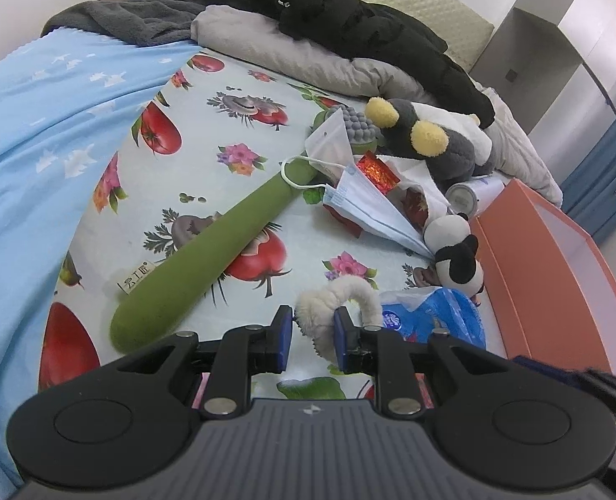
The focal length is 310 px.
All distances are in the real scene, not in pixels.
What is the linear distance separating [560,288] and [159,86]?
57.8cm

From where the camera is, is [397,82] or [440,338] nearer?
[440,338]

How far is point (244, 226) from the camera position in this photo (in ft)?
0.847

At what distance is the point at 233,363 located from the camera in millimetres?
79

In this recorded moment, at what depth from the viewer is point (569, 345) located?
0.758 feet

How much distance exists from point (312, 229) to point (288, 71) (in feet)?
1.352

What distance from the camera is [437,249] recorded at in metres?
0.354

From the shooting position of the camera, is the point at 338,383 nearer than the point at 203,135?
Yes

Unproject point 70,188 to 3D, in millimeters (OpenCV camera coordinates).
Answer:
(-217, -54, 220)

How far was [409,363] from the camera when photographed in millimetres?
79

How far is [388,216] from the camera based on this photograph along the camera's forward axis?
0.345 meters

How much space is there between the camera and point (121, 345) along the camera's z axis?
16.6cm

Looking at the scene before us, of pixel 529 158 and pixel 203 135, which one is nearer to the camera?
pixel 203 135

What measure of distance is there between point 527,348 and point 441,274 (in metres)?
0.144

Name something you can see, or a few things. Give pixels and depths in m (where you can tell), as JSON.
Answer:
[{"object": "white fluffy ring", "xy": [338, 295]}, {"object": "light blue blanket", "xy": [43, 155]}, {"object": "long green plush bat", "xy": [214, 246], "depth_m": 0.231}]

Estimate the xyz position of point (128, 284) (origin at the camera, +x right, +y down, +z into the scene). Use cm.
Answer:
(-12.0, 2.4, 18.4)

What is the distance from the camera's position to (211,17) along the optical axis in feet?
1.708

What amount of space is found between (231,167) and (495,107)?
1290 millimetres
